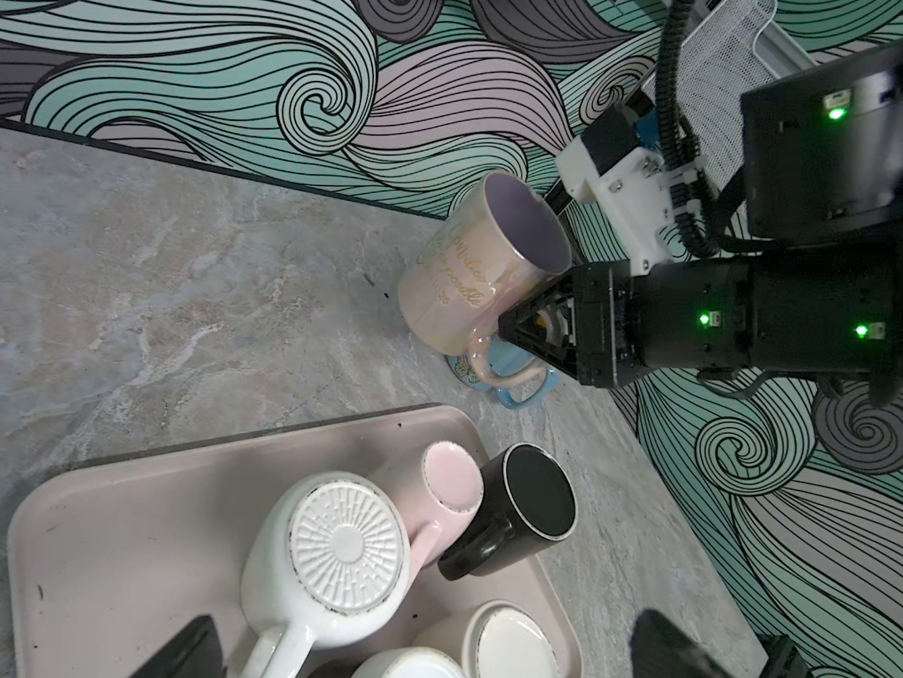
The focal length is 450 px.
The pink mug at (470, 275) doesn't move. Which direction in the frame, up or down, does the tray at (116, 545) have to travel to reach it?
Up.
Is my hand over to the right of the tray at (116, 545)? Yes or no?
Yes.
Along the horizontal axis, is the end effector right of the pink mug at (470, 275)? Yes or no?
No.
